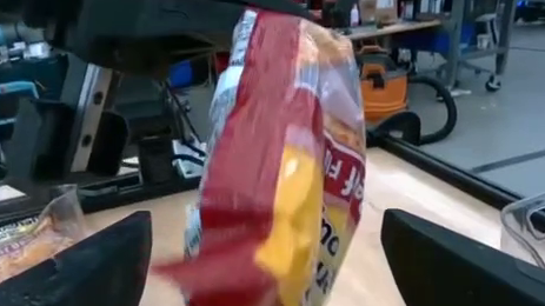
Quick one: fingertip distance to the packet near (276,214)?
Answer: roughly 0.032 m
